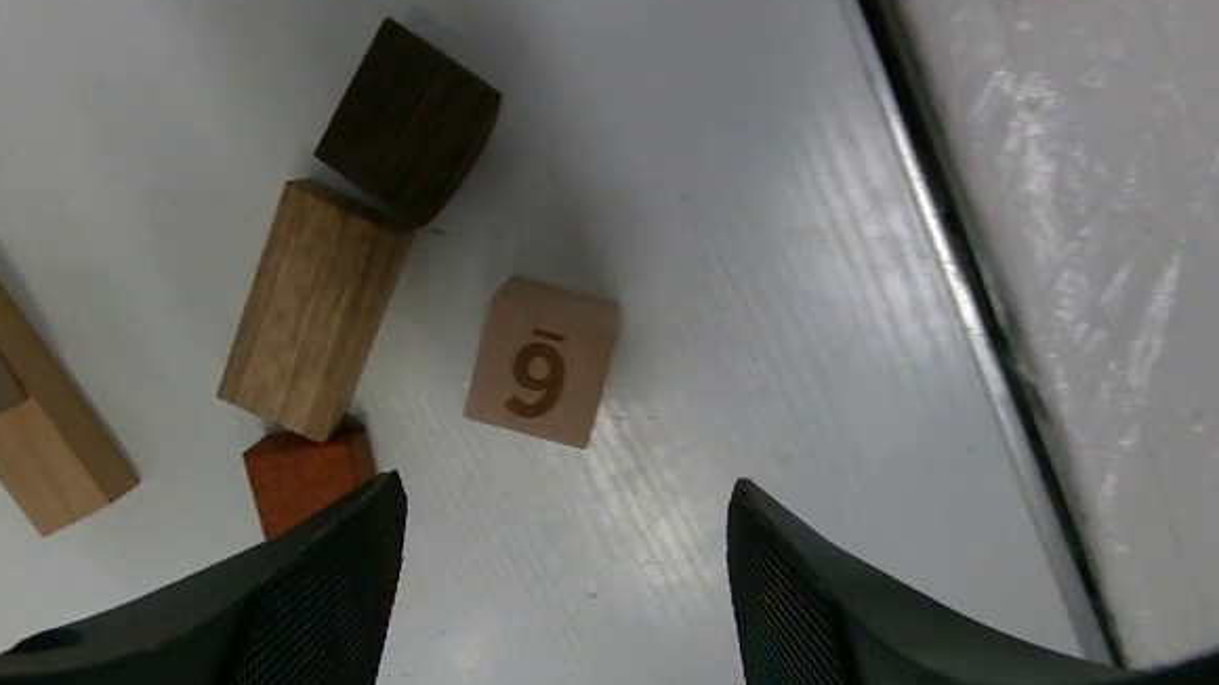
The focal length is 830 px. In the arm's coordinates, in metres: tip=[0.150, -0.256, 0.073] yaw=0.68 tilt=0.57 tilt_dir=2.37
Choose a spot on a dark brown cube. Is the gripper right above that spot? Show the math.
Dark brown cube: pixel (408, 122)
Where the gripper would land: (583, 417)
Gap right in the picture ≈ -0.039 m
Gap up in the picture ≈ 0.064 m
Picture right, in the arm's axes = (cos(yaw), sin(yaw)) = (cos(0.68), sin(0.68)) = (0.778, 0.629)
Picture up, in the arm's axes = (-sin(yaw), cos(yaw)) = (-0.629, 0.778)
Move = gap right × picture right + gap up × picture up = -0.039 × (0.778, 0.629) + 0.064 × (-0.629, 0.778) = (-0.071, 0.025) m
Target = tip + move = (0.150, -0.256) + (-0.071, 0.025) = (0.079, -0.231) m
Length of the move = √((-0.071)² + 0.025²) = 0.075 m
Lined up (within 0.02 m)? 0.075 ≥ 0.02, so no
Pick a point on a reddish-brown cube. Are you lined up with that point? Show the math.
Reddish-brown cube: pixel (310, 480)
Where the gripper would land: (583, 417)
Gap right in the picture ≈ -0.073 m
Gap up in the picture ≈ -0.025 m
Picture right, in the arm's axes = (cos(yaw), sin(yaw)) = (cos(0.68), sin(0.68)) = (0.778, 0.629)
Picture up, in the arm's axes = (-sin(yaw), cos(yaw)) = (-0.629, 0.778)
Move = gap right × picture right + gap up × picture up = -0.073 × (0.778, 0.629) + (-0.025) × (-0.629, 0.778) = (-0.041, -0.065) m
Target = tip + move = (0.150, -0.256) + (-0.041, -0.065) = (0.109, -0.321) m
Length of the move = √((-0.041)² + (-0.065)²) = 0.077 m
Lined up (within 0.02 m)? 0.077 ≥ 0.02, so no
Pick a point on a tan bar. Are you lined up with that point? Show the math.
Tan bar: pixel (314, 297)
Where the gripper would land: (583, 417)
Gap right in the picture ≈ -0.067 m
Gap up in the picture ≈ 0.024 m
Picture right, in the arm's axes = (cos(yaw), sin(yaw)) = (cos(0.68), sin(0.68)) = (0.778, 0.629)
Picture up, in the arm's axes = (-sin(yaw), cos(yaw)) = (-0.629, 0.778)
Move = gap right × picture right + gap up × picture up = -0.067 × (0.778, 0.629) + 0.024 × (-0.629, 0.778) = (-0.067, -0.023) m
Target = tip + move = (0.150, -0.256) + (-0.067, -0.023) = (0.083, -0.279) m
Length of the move = √((-0.067)² + (-0.023)²) = 0.071 m
Lined up (within 0.02 m)? 0.071 ≥ 0.02, so no
